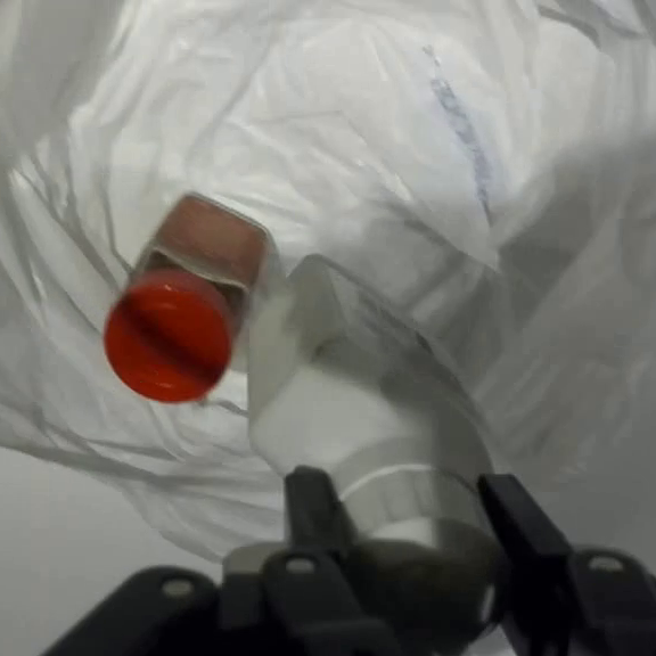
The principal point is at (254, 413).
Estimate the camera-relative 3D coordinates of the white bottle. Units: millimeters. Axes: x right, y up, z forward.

[22, 1, 165]

